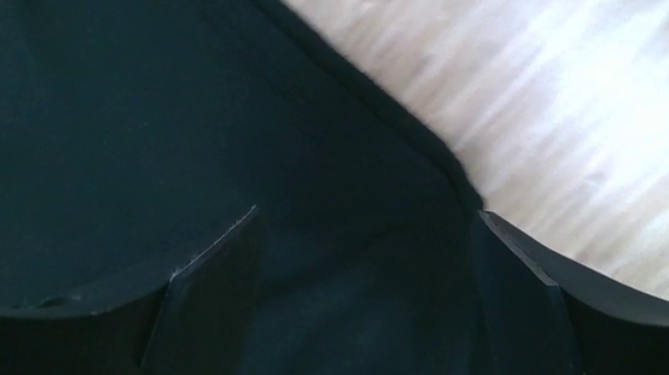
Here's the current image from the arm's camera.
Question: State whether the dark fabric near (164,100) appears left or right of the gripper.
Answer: left

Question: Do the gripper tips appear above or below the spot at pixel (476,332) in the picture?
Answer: above

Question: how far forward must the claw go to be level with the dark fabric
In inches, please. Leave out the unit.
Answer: 3.2

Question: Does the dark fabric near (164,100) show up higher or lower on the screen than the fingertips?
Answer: higher

